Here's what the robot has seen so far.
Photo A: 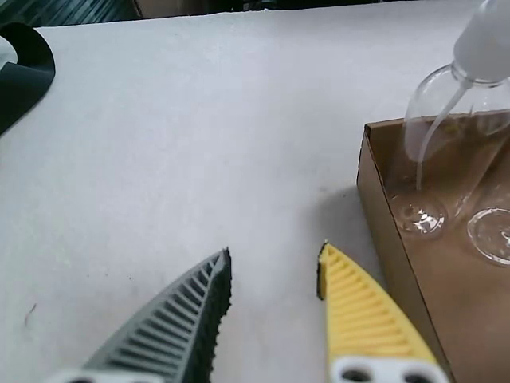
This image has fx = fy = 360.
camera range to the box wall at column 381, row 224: 20 centimetres.
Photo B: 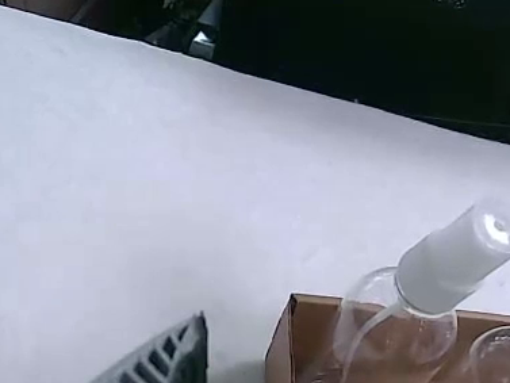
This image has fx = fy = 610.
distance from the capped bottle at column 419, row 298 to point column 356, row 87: 49 centimetres.
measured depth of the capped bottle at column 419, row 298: 20 centimetres.
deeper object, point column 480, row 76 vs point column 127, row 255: Point column 480, row 76.
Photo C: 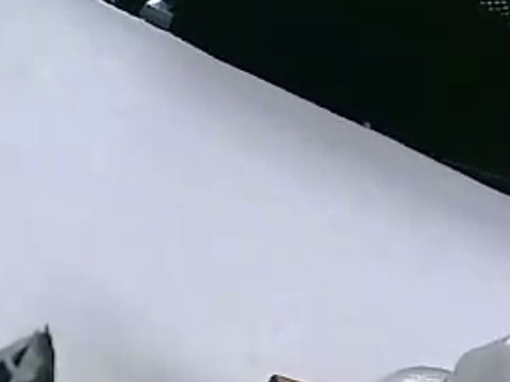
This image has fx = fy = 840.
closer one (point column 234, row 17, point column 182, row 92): Point column 182, row 92.
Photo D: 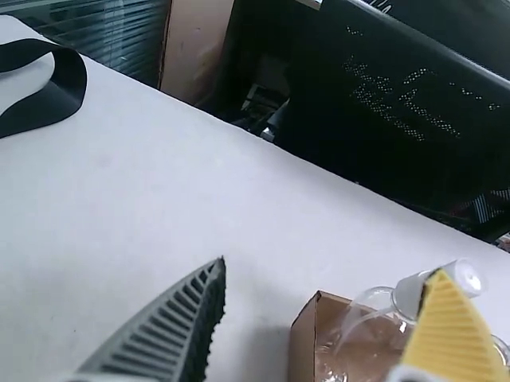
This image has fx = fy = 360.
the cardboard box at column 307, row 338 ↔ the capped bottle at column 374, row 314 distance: 6 centimetres.
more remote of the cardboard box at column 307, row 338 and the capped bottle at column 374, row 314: The cardboard box.
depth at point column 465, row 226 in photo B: 18 centimetres.
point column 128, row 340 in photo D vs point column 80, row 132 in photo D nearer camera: Point column 128, row 340 in photo D.
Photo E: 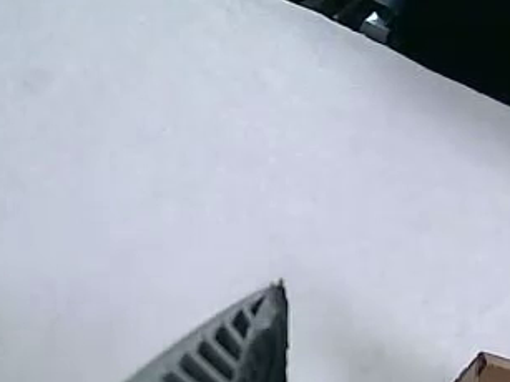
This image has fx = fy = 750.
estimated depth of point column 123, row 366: 29 centimetres.
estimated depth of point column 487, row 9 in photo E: 62 centimetres.
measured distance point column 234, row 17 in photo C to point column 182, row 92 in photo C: 25 centimetres.
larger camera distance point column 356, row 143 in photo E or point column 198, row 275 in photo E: Point column 356, row 143 in photo E.
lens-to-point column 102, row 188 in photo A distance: 28 centimetres.
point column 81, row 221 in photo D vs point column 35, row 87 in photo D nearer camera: Point column 81, row 221 in photo D.
